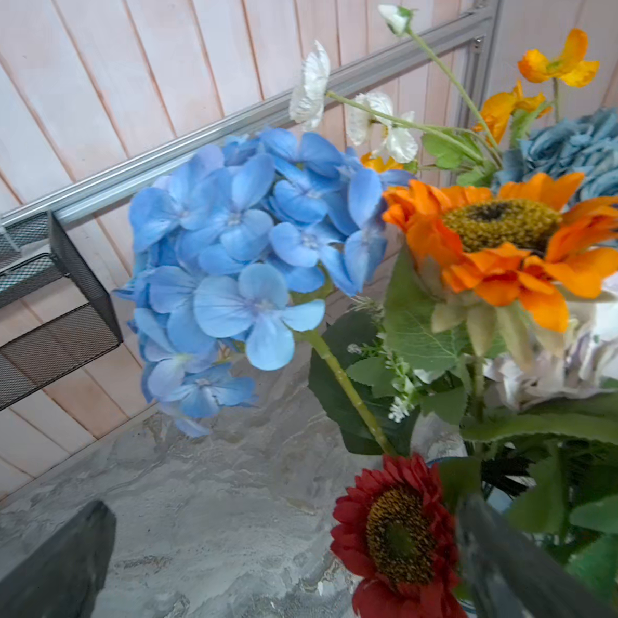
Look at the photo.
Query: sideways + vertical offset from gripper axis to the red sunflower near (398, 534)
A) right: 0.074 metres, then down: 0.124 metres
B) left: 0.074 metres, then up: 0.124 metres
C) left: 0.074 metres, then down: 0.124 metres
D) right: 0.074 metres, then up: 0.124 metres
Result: A)
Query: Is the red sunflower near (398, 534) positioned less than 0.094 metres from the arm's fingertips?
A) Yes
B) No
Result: B)
